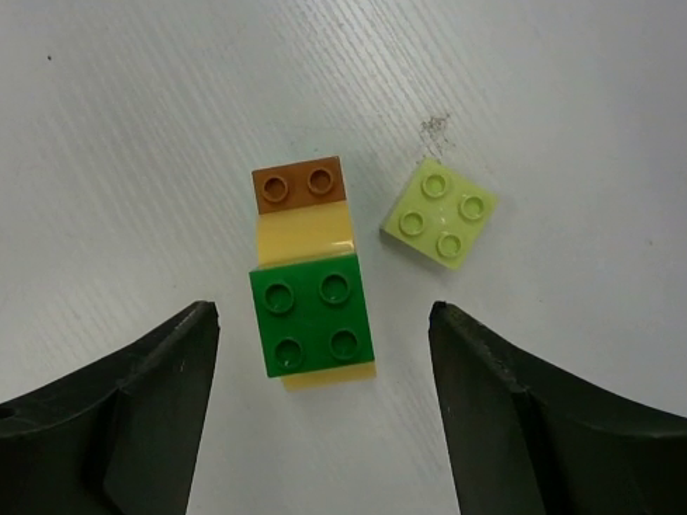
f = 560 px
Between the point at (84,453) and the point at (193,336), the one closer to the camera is the point at (84,453).
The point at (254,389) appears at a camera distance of 22.6cm.
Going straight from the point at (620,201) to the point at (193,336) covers 17.8cm.
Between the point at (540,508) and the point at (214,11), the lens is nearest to the point at (540,508).
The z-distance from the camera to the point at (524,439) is 7.8cm.
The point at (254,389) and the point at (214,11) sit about 15.3cm from each other.
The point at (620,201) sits 22.2cm from the camera.
